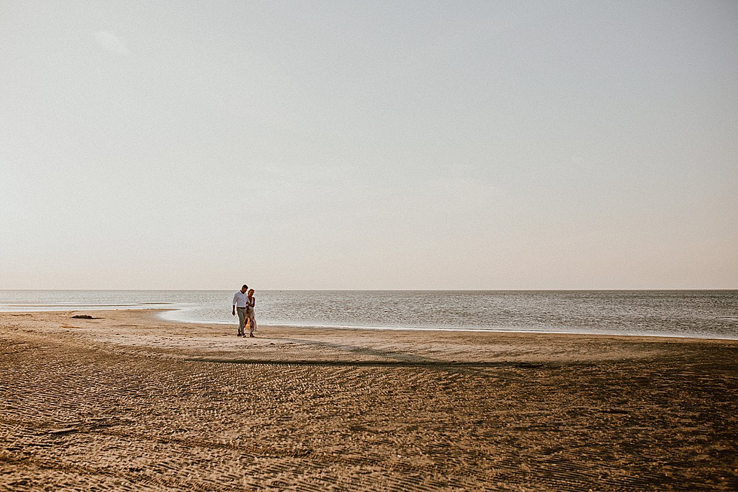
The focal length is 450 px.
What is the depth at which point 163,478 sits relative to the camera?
382 centimetres

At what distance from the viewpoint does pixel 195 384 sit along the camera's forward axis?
7.52 m

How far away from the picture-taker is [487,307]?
53688mm

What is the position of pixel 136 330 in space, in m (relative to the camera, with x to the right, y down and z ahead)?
(-9.46, 3.44, 18.27)

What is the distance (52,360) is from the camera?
9453mm

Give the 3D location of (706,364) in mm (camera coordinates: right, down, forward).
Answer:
(7317, 2563, 9711)

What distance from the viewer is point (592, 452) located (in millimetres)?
4480

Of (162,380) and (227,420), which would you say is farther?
(162,380)

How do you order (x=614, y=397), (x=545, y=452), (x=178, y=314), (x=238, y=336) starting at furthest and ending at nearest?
(x=178, y=314)
(x=238, y=336)
(x=614, y=397)
(x=545, y=452)

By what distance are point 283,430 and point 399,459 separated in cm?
153

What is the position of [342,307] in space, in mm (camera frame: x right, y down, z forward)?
(-3302, 7730, 56656)

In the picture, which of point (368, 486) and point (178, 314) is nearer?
point (368, 486)

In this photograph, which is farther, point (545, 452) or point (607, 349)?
point (607, 349)

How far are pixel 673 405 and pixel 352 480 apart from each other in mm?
5014

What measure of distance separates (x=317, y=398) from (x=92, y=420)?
2.83 meters

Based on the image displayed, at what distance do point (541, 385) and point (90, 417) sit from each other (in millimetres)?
6605

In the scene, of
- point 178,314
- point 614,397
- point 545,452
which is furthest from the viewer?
point 178,314

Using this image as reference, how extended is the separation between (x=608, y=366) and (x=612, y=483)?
20.9 ft

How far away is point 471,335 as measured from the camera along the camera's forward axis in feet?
59.1

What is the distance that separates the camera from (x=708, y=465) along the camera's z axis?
13.6ft

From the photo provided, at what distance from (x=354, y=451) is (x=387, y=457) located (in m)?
0.36

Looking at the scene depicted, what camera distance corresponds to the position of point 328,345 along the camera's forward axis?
42.6ft

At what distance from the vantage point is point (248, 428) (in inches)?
203
